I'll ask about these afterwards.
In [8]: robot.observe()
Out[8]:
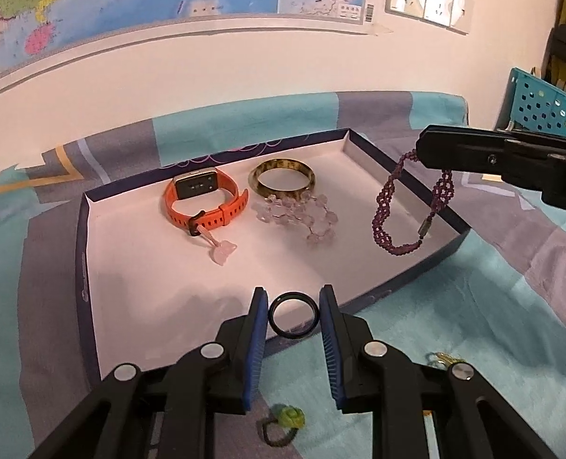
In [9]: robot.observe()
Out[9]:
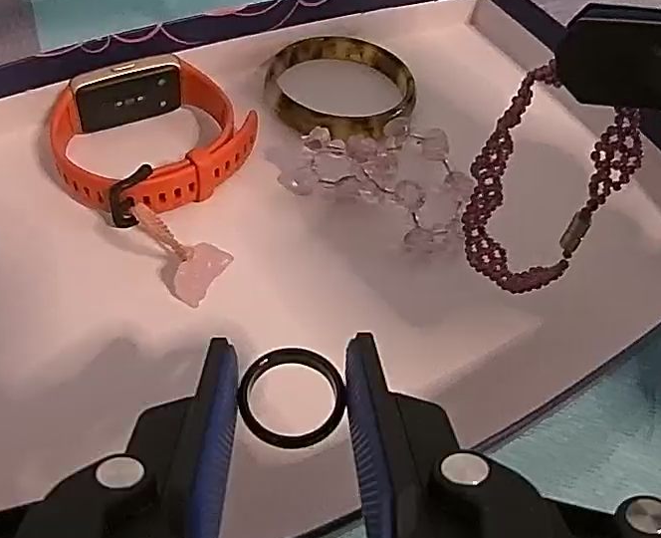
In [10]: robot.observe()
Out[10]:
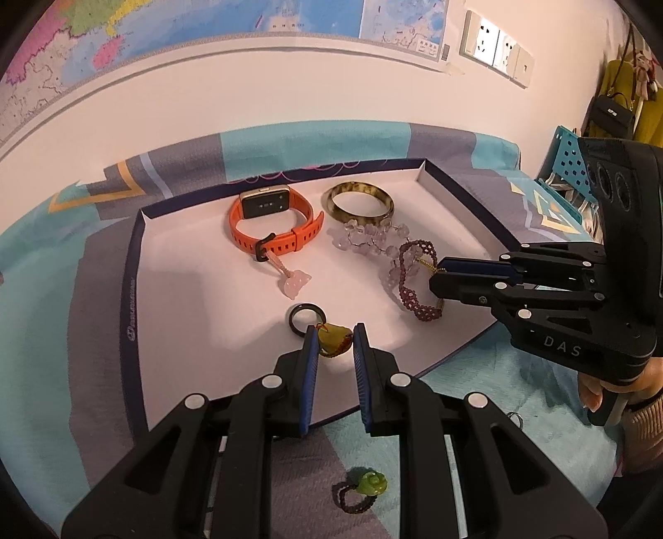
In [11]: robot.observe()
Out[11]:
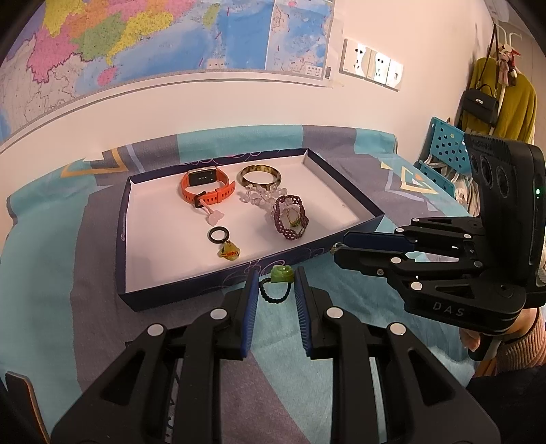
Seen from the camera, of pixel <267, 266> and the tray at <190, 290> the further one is pixel <267, 266>.
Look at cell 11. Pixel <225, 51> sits 10.2 inches from the camera.
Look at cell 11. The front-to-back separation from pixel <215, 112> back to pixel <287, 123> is 3.1 inches.
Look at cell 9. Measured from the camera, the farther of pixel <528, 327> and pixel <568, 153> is pixel <568, 153>.
